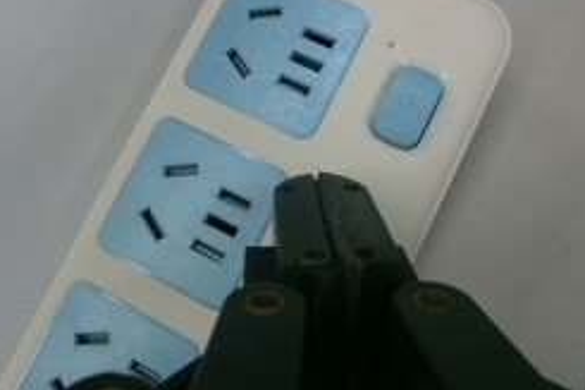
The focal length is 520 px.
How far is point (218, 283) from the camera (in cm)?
11.5
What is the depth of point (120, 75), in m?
0.157
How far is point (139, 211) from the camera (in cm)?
11.9
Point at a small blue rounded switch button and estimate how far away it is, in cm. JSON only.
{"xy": [407, 108], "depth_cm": 11.6}
